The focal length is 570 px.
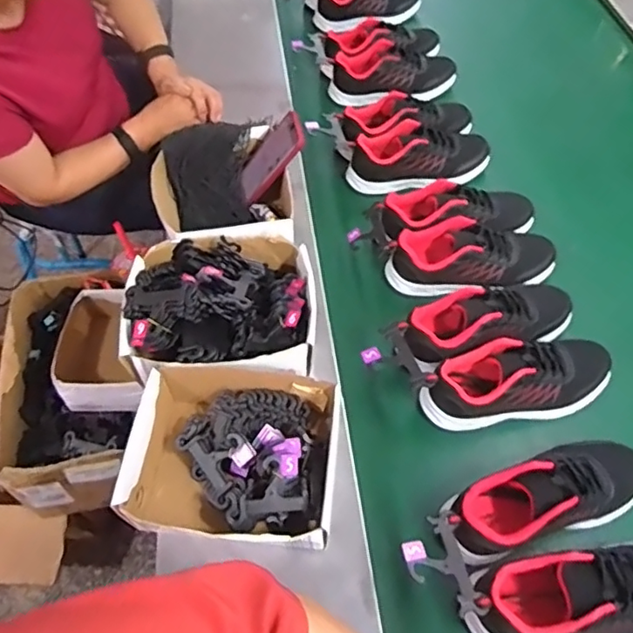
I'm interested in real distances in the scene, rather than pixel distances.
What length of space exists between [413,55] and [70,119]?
0.647 m

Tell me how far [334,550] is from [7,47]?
85.6cm

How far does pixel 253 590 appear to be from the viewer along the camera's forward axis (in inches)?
13.05

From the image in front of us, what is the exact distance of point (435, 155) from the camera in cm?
98.1

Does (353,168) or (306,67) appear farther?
(306,67)

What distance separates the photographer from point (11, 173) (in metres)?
0.946

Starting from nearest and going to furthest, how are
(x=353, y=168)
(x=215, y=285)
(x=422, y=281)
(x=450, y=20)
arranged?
(x=215, y=285)
(x=422, y=281)
(x=353, y=168)
(x=450, y=20)

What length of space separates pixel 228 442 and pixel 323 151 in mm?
591

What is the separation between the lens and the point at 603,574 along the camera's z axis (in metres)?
0.584

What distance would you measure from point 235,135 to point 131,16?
1.195ft

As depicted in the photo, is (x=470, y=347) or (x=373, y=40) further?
(x=373, y=40)

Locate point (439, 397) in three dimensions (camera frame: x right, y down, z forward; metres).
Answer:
(0.160, 0.105, 0.748)

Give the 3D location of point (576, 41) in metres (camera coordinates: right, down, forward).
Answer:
(0.843, -0.891, 1.858)

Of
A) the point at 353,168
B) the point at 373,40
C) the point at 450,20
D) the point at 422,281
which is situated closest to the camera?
the point at 422,281

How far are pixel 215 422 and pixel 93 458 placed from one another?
420 mm

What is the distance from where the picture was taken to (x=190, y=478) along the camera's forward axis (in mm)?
701

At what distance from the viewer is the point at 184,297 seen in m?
0.698

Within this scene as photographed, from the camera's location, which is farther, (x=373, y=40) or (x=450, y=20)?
(x=450, y=20)

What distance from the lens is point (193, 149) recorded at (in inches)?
36.72

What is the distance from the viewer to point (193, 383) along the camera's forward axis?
75.5 cm

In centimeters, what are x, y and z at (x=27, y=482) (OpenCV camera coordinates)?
(-50.1, 28.8, 99.4)

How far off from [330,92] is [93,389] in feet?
2.393

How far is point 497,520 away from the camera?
2.194 ft
